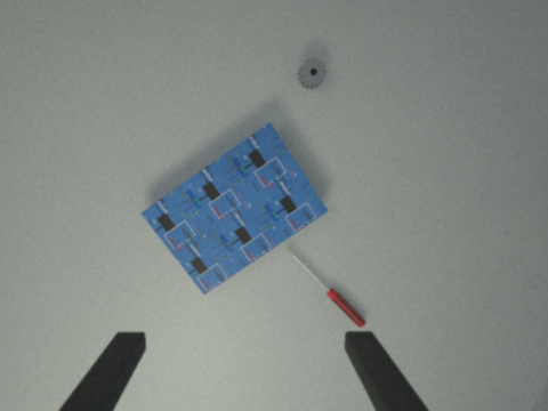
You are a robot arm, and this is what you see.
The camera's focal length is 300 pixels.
Camera-to-book at pixel [235, 209] range? Answer in a sentence.
The book at pixel [235, 209] sits about 35.6 centimeters away.
is the camera less than 80 centimeters away from the screwdriver at pixel [335, 297]
Yes
Distance of pixel [504, 349] from the lens? Tell me briefly.
46.2 centimeters or so.
